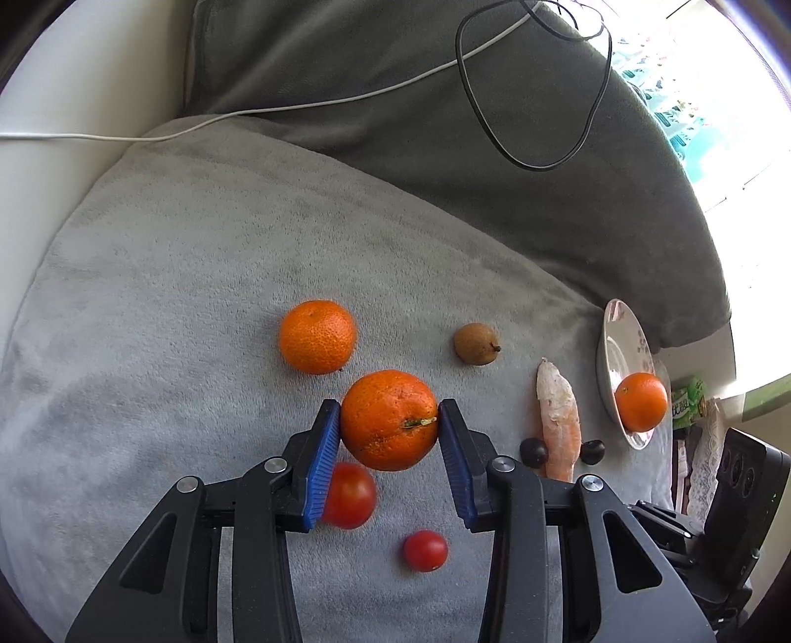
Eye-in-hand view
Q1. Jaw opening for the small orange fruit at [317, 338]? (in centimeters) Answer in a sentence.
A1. The small orange fruit at [317, 338] is approximately 3.6 centimeters in width.

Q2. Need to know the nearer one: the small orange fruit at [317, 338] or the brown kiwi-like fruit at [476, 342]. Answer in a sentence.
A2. Between the small orange fruit at [317, 338] and the brown kiwi-like fruit at [476, 342], the one closer to the camera is the small orange fruit.

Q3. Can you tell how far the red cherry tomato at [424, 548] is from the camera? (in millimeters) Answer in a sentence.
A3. Looking through the camera, the red cherry tomato at [424, 548] is about 129 millimeters away.

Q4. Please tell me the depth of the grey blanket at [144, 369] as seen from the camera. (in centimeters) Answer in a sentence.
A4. The z-distance from the camera to the grey blanket at [144, 369] is 11.2 centimeters.

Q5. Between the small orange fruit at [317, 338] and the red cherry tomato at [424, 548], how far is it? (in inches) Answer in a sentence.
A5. The straight-line distance between the red cherry tomato at [424, 548] and the small orange fruit at [317, 338] is 4.8 inches.

